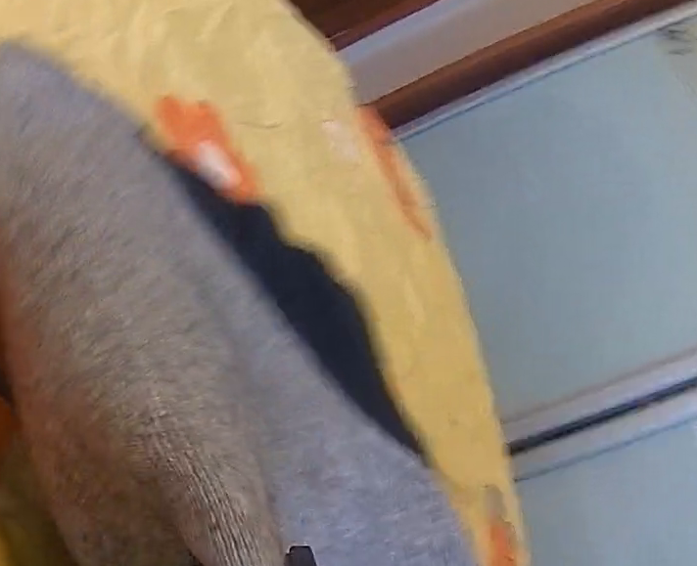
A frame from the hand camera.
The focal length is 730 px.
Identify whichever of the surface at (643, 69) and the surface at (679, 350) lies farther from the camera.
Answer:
the surface at (643, 69)
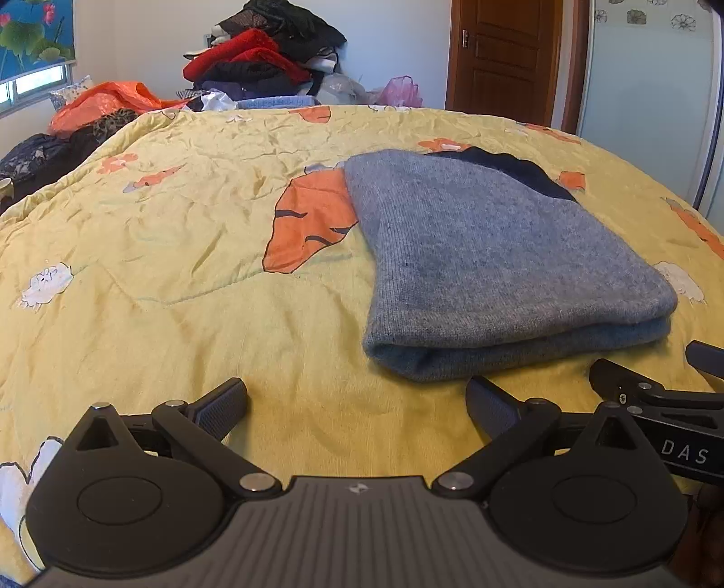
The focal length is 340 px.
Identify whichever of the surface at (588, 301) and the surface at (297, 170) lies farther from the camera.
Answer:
the surface at (297, 170)
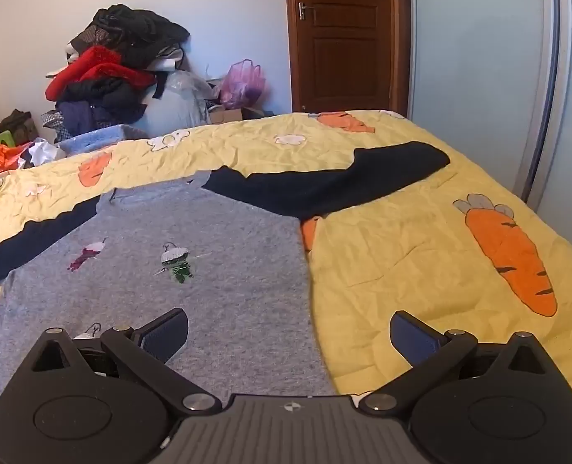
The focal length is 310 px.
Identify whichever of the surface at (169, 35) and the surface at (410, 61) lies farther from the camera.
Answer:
the surface at (169, 35)
